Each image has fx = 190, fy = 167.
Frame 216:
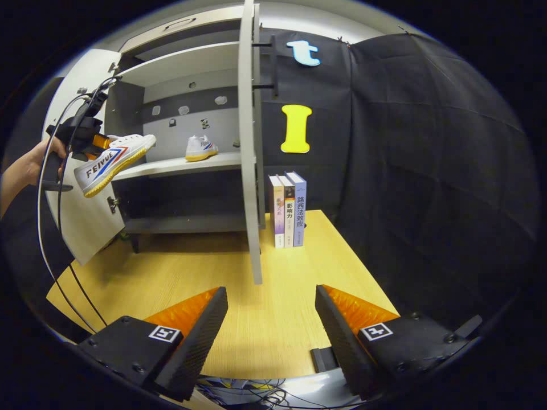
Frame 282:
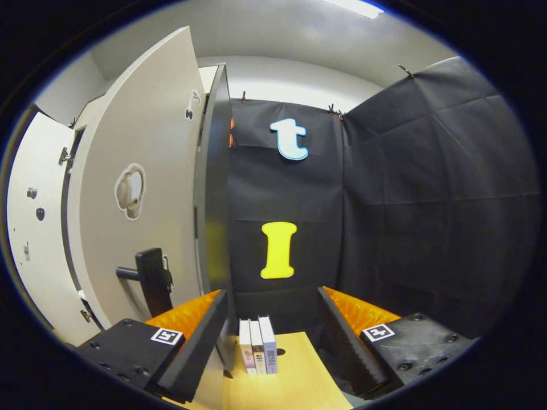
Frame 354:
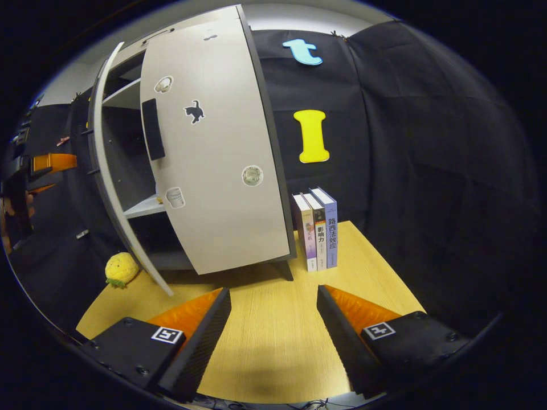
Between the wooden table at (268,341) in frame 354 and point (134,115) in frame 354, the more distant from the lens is point (134,115) in frame 354.
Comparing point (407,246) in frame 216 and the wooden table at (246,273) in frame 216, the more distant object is point (407,246) in frame 216.
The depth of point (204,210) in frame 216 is 62 cm.
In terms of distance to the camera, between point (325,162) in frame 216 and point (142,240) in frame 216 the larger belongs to point (325,162) in frame 216.
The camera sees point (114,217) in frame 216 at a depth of 43 cm.
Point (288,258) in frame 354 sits 47 cm from the camera.
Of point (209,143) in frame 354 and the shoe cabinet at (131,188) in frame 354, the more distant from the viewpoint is the shoe cabinet at (131,188) in frame 354.
